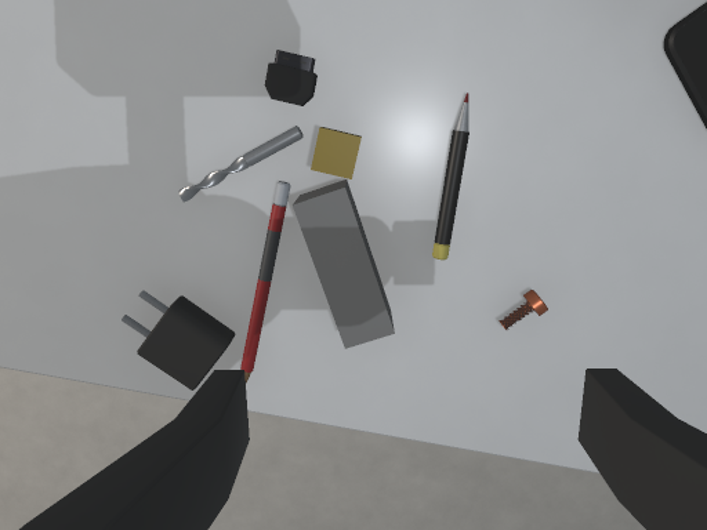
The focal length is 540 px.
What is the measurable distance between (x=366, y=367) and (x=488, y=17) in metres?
0.209

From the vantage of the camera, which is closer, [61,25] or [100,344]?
[61,25]

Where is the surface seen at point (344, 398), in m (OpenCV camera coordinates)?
(-0.006, 0.084, 0.339)

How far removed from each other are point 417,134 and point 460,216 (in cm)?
5.2

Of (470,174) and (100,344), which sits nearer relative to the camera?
(470,174)

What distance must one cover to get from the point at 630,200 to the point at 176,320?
0.869 feet

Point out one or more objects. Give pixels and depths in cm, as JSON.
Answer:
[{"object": "plug", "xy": [292, 77], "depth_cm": 28.1}, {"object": "block", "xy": [344, 264], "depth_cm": 27.7}, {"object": "cube", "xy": [336, 152], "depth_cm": 27.8}, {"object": "bolt", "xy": [525, 309], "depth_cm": 31.2}, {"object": "pen", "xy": [452, 184], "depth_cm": 29.5}]

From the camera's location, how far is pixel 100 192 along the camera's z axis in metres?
0.307

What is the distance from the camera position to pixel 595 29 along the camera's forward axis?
282mm

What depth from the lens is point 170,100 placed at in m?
0.293

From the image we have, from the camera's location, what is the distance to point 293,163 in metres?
0.301

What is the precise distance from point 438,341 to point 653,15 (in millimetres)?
210

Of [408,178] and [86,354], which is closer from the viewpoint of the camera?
[408,178]

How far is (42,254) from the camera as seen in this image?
31.6 cm

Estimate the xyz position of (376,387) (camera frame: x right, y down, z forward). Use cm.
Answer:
(1.4, 7.6, 33.7)

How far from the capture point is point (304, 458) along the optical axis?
3.685 feet

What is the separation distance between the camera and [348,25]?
282 mm

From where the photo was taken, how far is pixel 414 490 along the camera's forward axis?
114.1 cm
